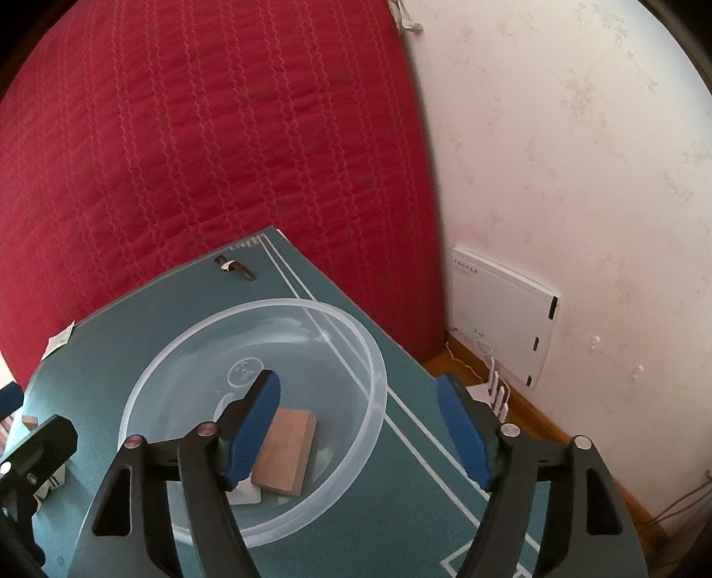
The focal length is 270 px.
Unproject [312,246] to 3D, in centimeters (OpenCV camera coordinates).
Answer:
(-11.4, -14.4, 68.1)

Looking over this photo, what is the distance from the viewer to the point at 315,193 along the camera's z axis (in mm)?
629

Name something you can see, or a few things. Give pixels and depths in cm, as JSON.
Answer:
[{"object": "router", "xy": [494, 391], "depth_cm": 80.2}, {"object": "brown block", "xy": [287, 449], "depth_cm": 15.3}, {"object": "white wall box", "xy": [503, 311], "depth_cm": 70.7}]

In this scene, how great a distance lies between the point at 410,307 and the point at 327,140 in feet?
1.891

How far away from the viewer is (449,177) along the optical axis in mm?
694

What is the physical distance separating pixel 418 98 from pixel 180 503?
0.948 metres

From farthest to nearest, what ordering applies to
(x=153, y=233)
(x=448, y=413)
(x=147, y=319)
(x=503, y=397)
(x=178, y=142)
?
(x=503, y=397) > (x=153, y=233) > (x=178, y=142) > (x=147, y=319) > (x=448, y=413)

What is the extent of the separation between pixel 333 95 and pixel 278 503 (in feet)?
2.452

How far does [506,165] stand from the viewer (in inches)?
19.63

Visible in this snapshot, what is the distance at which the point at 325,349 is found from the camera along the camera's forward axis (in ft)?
0.760

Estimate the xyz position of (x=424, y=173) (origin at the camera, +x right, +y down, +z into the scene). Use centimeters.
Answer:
(19.5, -37.5, 71.7)

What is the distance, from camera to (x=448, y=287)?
92.2cm

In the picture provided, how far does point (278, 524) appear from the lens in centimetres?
9.7

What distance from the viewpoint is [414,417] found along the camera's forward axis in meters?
0.171

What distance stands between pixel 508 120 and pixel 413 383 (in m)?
0.581

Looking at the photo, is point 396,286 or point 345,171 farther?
point 396,286

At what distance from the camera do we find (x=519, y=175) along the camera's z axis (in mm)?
480
